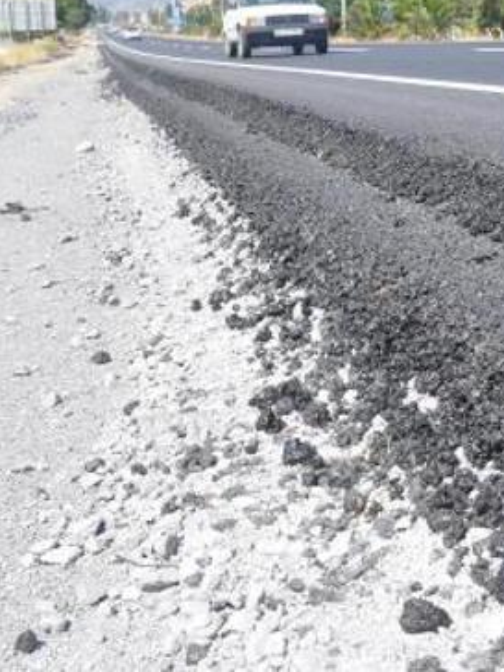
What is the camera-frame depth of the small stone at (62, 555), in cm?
272.3
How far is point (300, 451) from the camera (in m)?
2.795
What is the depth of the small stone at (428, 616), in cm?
194.8
